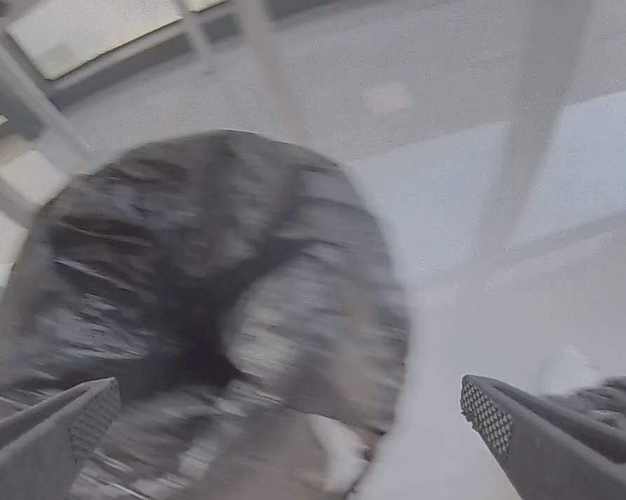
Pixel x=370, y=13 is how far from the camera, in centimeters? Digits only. 68.3
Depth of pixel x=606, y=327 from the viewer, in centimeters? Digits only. 32.4
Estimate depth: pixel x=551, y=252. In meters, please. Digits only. 0.376
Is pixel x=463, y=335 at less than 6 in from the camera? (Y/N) N
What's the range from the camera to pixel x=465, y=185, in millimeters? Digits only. 444
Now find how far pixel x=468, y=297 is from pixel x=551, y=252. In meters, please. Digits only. 0.112
